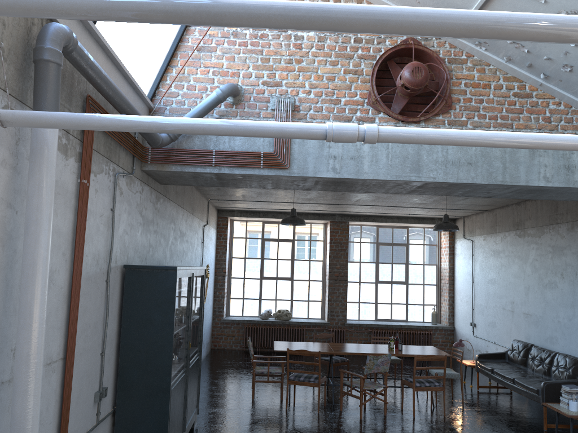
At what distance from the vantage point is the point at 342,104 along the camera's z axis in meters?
6.23

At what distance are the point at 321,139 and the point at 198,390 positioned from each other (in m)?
5.69

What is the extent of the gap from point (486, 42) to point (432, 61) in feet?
2.16

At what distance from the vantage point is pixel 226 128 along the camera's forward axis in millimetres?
2786

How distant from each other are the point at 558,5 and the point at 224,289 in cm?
1100

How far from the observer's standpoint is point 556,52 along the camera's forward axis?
5578 mm

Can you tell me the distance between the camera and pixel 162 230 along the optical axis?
7.24m

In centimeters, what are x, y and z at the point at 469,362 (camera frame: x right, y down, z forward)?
(382, 310, 1060)

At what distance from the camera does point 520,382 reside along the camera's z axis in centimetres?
830

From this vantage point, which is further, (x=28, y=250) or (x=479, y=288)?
(x=479, y=288)

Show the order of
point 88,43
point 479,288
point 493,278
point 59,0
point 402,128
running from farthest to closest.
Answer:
point 479,288
point 493,278
point 88,43
point 402,128
point 59,0

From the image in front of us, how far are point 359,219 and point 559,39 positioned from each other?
12.8 metres

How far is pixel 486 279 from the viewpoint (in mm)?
12164

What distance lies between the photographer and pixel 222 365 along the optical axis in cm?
1165

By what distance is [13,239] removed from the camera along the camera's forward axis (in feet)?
10.2

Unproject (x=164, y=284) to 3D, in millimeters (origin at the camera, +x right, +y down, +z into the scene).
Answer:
(-1320, 721, 5307)

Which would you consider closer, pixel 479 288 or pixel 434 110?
pixel 434 110

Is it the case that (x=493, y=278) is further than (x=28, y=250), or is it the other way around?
(x=493, y=278)

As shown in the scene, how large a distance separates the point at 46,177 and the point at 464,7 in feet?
15.8

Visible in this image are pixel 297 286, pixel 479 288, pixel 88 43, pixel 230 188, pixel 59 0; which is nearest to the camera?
pixel 59 0

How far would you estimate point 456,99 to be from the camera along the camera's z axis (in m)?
6.28

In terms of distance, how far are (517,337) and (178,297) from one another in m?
7.94

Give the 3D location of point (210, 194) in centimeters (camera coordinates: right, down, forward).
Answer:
(-176, -50, 1118)
